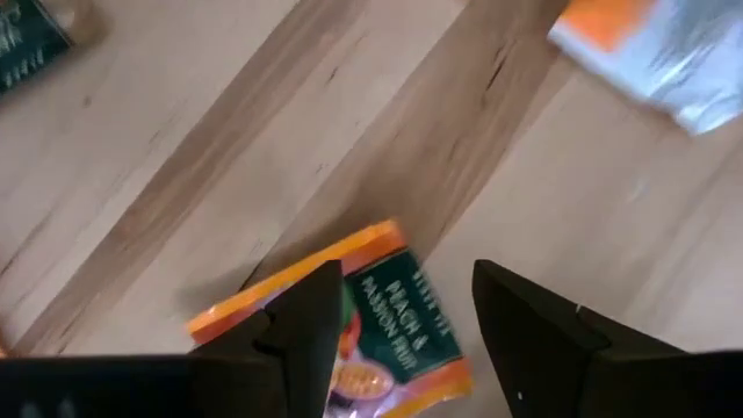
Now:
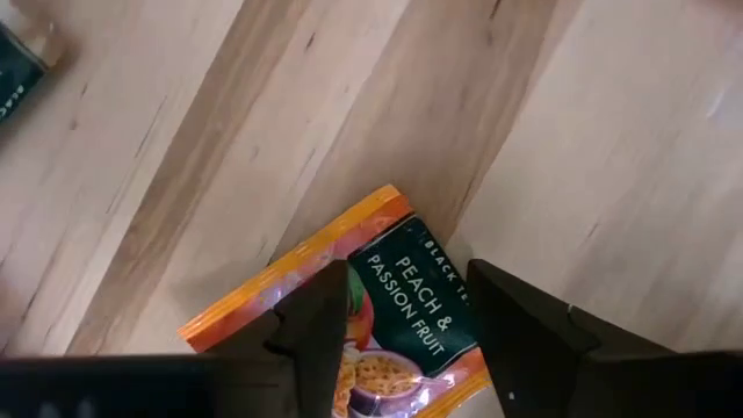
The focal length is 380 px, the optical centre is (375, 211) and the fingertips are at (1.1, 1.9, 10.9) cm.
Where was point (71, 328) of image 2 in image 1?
[48, 296]
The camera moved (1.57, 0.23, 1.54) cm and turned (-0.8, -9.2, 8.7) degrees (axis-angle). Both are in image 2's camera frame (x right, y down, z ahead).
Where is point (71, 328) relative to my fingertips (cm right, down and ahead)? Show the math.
In image 1: (48, 296)
Lens distortion: small
Corrected for the turn = (48, 296) rotated by (0.8, 9.2, -8.7) degrees = (156, 320)
Disparity in x = 156 - 71 = 85 px
Pixels from centre = 156 - 375 = -219 px
Depth = (focal length * move right - pixels from centre * move ahead) / disparity = (380 * 1.57 - (-219) * 1.54) / 85 = (596.6 - (-337.26)) / 85 = 933.86 / 85 = 11.0 cm
Right of the camera ~ -9.0 cm
Down from the camera ~ 3.4 cm
Offset = (right, down, depth) - fingertips = (-9.0, 3.4, 11.0) - (1.1, 1.9, 10.9) = (-10.1, 1.5, 0.1) cm
Between the fingers? no
